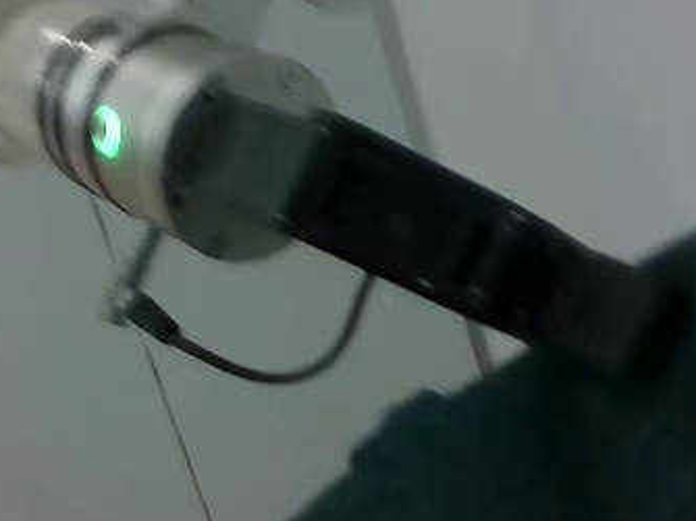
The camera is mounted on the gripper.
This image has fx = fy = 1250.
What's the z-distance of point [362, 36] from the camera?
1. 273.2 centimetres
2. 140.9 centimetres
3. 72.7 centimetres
2.
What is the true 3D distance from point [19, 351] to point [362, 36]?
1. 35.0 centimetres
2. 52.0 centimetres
2.
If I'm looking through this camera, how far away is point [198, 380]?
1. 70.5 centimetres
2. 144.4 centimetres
2.
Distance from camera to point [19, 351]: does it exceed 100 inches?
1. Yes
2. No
2.
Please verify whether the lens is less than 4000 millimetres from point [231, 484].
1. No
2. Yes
2.
